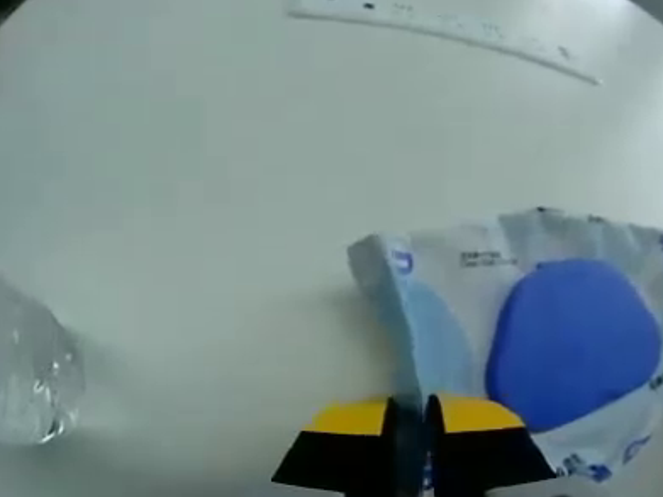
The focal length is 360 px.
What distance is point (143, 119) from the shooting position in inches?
6.99

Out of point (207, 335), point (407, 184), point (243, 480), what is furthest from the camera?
point (407, 184)

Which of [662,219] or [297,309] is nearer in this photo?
[297,309]

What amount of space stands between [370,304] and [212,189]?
3.50 inches

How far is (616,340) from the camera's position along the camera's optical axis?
12.7cm

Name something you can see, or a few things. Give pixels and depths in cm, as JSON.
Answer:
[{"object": "white table", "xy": [214, 167], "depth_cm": 16.6}, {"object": "long white power strip", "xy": [443, 27], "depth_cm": 24.6}]

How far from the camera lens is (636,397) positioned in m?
0.120

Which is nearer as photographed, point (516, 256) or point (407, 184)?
point (516, 256)

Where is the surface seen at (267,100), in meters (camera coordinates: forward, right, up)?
(0.188, -0.039, 0.081)

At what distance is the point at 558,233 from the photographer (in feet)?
0.480

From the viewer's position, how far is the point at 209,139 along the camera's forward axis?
0.173 m

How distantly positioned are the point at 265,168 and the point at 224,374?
3.70 inches

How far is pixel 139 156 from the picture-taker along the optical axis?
0.546 ft

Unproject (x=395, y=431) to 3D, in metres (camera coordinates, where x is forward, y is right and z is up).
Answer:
(0.102, 0.018, -0.058)

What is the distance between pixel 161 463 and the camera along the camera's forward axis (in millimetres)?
108

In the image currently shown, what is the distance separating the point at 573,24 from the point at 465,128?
1.092ft

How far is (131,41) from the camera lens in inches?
8.40

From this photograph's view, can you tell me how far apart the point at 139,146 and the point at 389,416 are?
0.174 meters
